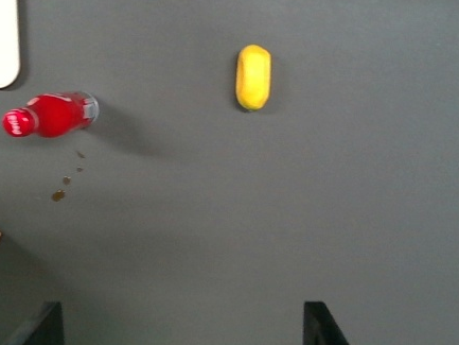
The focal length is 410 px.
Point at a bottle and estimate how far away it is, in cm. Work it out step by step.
Position in the image: (52, 115)
Edges: (50, 93), (50, 136)
Size in the image = 136 - 93 = 43 px
Actual size ≈ 5.0 cm
Depth = focal length · actual size / size in the image = 410 · 5.0 / 43 = 47.7 cm
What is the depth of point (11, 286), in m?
0.639
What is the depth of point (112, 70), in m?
0.563
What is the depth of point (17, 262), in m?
0.631
